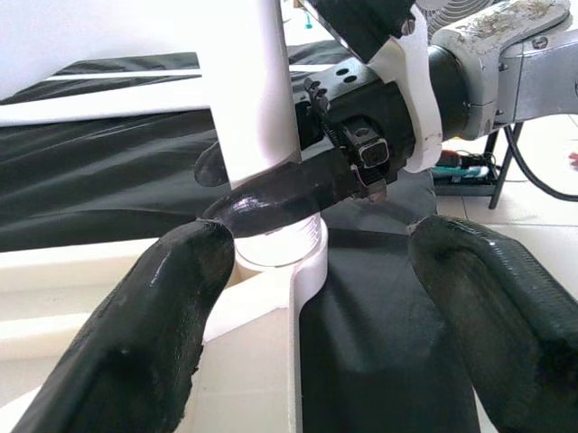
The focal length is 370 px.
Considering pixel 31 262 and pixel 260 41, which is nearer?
pixel 260 41

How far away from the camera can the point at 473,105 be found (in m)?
0.175

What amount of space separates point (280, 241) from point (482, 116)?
116mm

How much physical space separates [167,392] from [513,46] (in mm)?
190

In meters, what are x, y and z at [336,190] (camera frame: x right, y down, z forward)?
(0.020, -0.012, 0.166)

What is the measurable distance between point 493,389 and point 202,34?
14.9cm

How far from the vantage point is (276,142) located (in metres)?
0.164

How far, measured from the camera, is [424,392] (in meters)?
0.194

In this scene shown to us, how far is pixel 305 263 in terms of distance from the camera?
0.215m

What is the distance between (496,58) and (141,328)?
179 millimetres

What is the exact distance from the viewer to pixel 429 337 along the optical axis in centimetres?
21.8

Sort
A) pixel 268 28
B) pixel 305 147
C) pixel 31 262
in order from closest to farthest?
1. pixel 268 28
2. pixel 305 147
3. pixel 31 262

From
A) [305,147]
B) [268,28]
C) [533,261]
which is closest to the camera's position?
[533,261]

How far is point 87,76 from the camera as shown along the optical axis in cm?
81.3

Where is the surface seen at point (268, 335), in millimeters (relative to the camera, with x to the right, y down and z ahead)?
(-14, 67, 210)

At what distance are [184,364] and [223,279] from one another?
0.091 feet

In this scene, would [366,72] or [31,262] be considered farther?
[31,262]

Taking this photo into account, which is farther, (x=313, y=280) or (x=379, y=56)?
(x=313, y=280)

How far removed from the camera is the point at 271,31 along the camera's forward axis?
0.142 metres

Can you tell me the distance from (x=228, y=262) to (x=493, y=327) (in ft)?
0.206

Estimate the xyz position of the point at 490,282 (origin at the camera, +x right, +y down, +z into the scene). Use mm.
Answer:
(37, 12, 68)

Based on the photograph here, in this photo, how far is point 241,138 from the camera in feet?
0.533

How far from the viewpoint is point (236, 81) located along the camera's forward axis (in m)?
0.151
